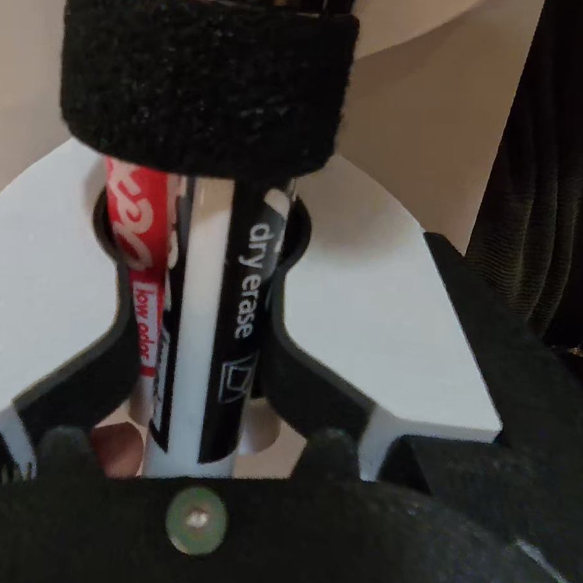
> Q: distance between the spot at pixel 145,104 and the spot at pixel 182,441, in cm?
6.2
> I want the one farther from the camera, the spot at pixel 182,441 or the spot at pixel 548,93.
spot at pixel 548,93
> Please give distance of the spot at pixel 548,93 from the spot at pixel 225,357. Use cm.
22.3
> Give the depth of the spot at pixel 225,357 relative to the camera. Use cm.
8.7
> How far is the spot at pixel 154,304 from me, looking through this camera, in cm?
9.3
